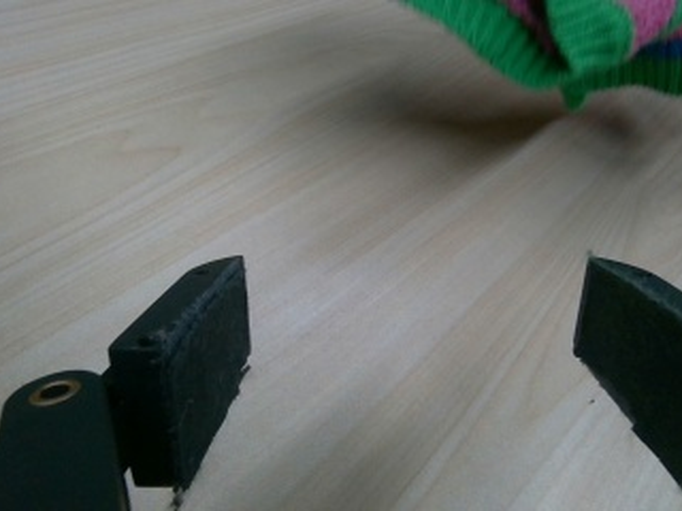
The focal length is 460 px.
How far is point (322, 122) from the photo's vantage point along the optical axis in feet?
0.72

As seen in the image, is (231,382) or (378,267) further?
(378,267)

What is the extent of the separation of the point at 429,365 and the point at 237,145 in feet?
0.40

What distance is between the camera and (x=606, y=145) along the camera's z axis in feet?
0.77

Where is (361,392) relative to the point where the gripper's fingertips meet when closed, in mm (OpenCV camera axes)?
(-11, 35, 31)

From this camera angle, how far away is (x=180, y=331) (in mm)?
69

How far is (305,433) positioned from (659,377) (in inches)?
3.73

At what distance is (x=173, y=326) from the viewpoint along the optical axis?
69 millimetres

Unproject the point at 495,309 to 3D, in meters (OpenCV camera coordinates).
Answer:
(0.057, 0.020, 0.167)

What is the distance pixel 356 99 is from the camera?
233 mm

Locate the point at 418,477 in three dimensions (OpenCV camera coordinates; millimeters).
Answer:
(22, 64, 130)

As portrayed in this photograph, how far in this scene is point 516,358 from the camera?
156 mm

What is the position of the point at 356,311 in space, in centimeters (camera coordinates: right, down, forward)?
(0.6, 2.0, 16.1)

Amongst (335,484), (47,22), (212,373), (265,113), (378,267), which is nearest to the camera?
(212,373)

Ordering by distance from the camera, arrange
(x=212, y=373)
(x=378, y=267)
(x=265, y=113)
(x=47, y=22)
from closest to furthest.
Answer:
(x=212, y=373) → (x=378, y=267) → (x=265, y=113) → (x=47, y=22)

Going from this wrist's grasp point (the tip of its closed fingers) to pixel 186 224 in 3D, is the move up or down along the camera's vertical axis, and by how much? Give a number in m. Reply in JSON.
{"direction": "up", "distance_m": 0.019}

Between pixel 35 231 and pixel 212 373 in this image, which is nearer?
pixel 212 373

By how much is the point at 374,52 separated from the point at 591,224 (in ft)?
0.50

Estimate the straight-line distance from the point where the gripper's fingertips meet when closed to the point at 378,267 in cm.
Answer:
6.1

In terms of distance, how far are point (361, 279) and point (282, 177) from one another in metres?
0.06

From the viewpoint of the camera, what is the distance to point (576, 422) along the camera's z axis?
5.68 inches

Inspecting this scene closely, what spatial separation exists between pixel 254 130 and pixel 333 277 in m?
0.09

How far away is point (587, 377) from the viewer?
0.15 m

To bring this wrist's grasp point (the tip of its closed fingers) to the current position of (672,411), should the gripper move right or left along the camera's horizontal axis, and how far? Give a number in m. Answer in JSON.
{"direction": "right", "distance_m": 0.034}

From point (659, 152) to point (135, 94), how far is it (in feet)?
0.88

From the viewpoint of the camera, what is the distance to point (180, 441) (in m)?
0.07

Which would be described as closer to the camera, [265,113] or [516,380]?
[516,380]
